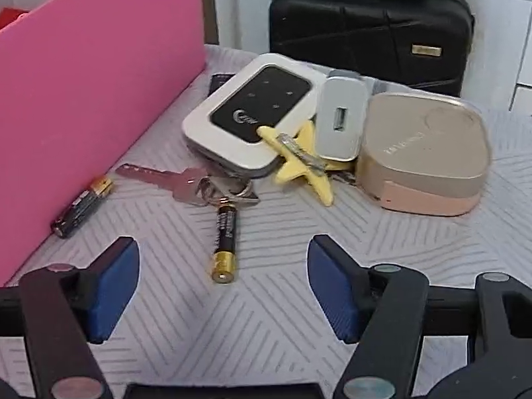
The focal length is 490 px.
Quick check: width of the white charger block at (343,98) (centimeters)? 2.6 cm
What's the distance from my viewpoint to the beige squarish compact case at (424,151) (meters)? 0.241 m
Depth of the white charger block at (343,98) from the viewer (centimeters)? 25.1 cm
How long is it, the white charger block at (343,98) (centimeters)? 4.7 cm
